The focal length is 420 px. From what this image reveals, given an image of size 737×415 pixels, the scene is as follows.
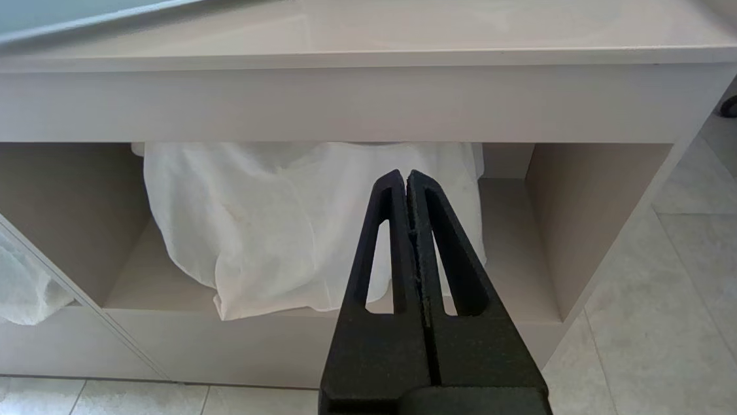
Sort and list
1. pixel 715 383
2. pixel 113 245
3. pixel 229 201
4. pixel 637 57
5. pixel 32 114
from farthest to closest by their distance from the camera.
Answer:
pixel 715 383 → pixel 113 245 → pixel 229 201 → pixel 32 114 → pixel 637 57

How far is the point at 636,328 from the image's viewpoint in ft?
3.573

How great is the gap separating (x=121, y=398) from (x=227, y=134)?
3.117 feet

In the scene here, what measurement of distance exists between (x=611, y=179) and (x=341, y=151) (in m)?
0.355

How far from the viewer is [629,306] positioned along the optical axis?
112.3 cm

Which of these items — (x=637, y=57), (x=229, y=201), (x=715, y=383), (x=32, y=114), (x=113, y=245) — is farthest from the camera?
(x=715, y=383)

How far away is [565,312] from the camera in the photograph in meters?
0.686

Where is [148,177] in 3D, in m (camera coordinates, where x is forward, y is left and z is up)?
(0.634, 0.330, 0.046)

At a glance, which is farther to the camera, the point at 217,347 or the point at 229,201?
the point at 217,347

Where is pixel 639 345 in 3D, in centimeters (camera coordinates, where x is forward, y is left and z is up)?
(106.2, -69.1, -35.1)

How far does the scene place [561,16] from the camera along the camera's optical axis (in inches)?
14.72

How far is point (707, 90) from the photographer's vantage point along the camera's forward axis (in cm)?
36.3

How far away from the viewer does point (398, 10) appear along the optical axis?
0.399 m

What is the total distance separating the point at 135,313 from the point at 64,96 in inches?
19.61

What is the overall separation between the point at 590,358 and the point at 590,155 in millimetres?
678

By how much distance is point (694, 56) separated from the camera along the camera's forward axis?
1.096 ft

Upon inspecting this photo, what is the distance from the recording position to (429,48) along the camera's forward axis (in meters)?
0.347

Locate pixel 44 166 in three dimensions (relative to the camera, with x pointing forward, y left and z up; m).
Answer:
(0.636, 0.490, 0.062)

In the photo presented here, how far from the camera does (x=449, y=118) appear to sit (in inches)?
15.73

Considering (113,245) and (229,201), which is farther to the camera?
(113,245)

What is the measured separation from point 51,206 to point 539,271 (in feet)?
2.687

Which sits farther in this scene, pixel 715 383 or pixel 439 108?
pixel 715 383

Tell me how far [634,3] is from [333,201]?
1.374ft
